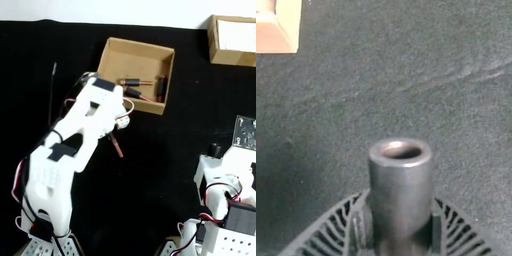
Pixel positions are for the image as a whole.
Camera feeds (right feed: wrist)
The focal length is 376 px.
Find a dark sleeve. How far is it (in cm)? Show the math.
Location: (401, 186)
Endpoints: (368, 201), (431, 202)
Size in pixels = sqrt((431 - 368)^2 + (202 - 201)^2) = 63 px
Actual size: about 2.0 cm
Distance from the camera = focal length * actual size / size in pixels = 376 * 2.0 / 63 = 11.9 cm
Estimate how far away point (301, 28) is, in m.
0.280
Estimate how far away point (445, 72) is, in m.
0.265
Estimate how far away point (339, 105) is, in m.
0.262
